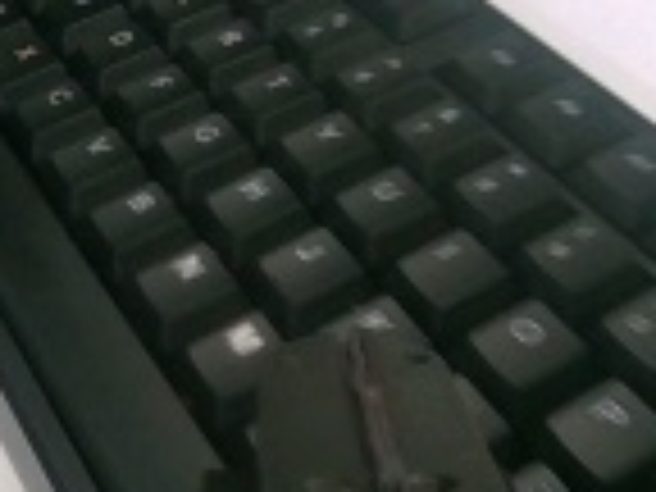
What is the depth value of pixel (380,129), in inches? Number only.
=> 7.7
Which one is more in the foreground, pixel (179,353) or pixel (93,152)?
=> pixel (179,353)
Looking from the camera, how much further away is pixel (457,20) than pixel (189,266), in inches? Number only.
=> 1.9
